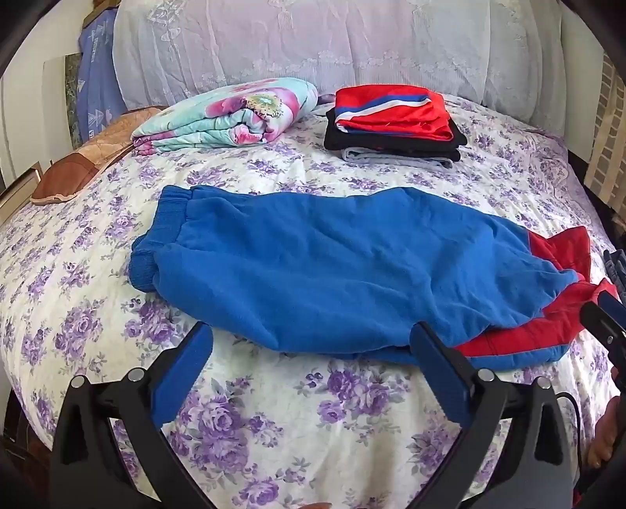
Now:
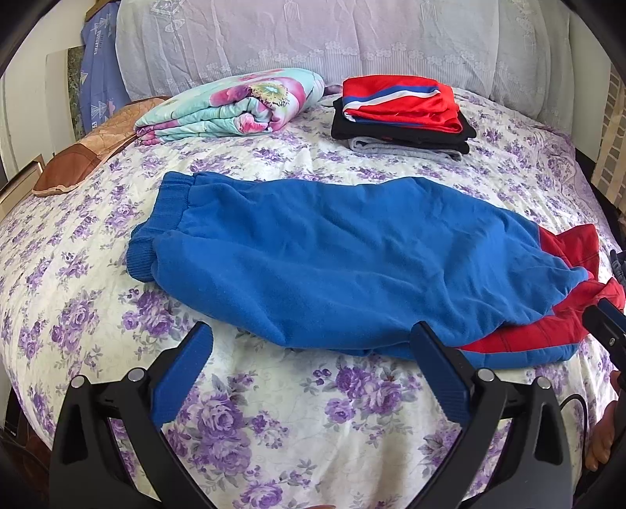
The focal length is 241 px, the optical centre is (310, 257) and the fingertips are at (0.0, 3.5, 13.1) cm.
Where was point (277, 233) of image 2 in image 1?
[271, 245]
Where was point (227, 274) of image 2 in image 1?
[224, 285]
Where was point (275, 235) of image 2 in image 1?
[269, 246]
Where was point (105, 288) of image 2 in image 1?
[108, 297]
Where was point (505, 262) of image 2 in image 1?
[494, 267]
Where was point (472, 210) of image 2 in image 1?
[461, 217]
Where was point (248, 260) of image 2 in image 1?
[243, 271]
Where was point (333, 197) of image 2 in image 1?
[325, 209]
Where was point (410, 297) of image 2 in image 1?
[397, 303]
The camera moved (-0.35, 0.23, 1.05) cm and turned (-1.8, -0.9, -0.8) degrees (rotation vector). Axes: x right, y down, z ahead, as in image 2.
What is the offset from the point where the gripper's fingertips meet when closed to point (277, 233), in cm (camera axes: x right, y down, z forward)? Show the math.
In image 1: (271, 245)
Lens distortion: small
Corrected for the turn = (271, 245) rotated by (1.8, 0.9, 0.8) degrees = (275, 237)
Shift in y = 237 - 233 = 4 px, too small to triangulate
Depth ~ 19.7 cm
Right of the camera = (x - centre x) * depth / focal length = (277 - 310) * 19.7 / 241 = -2.7 cm
Down from the camera = (y - centre y) * depth / focal length = (233 - 257) * 19.7 / 241 = -2.0 cm
Offset = (right, down, depth) - fingertips = (-2.7, -2.0, 19.7) - (0.0, 3.5, 13.1) = (-2.7, -5.5, 6.6) cm
Would the fingertips close on that exact spot? no
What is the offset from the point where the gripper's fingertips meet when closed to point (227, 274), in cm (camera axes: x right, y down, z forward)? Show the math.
In image 1: (224, 285)
Lens distortion: small
Corrected for the turn = (224, 285) rotated by (1.8, 0.9, 0.8) degrees = (228, 276)
Shift in y = 276 - 274 = 2 px, too small to triangulate
Depth ~ 13.6 cm
Right of the camera ~ -4.9 cm
Down from the camera ~ 1.0 cm
Offset = (right, down, depth) - fingertips = (-4.9, 1.0, 13.6) - (0.0, 3.5, 13.1) = (-4.9, -2.5, 0.5) cm
Would the fingertips close on that exact spot? no
